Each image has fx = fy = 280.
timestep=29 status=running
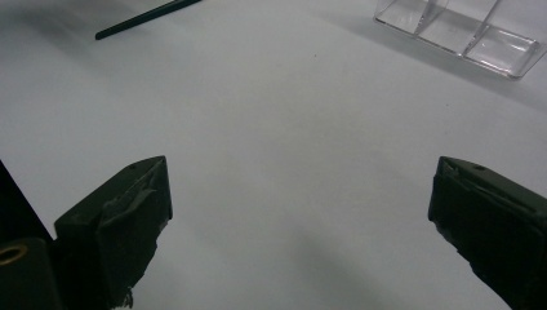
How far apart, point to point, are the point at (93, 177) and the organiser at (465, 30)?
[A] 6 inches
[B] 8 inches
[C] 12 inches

C

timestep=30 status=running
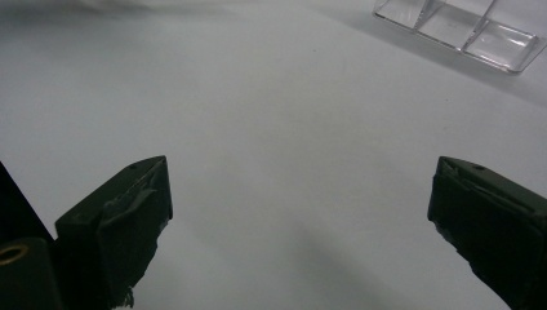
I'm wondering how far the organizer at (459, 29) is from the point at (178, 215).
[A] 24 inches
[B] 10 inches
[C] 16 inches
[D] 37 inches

B

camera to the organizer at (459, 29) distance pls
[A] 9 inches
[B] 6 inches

A

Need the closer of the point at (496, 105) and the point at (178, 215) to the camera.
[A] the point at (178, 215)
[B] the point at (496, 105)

A

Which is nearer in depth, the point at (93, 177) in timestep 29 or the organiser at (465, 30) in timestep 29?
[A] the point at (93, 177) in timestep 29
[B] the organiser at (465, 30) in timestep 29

A

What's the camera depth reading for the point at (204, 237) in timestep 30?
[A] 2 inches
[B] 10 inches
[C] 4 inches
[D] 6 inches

D

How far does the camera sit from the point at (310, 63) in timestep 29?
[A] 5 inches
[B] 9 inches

B

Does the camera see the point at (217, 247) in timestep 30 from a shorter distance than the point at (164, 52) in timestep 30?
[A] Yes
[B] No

A

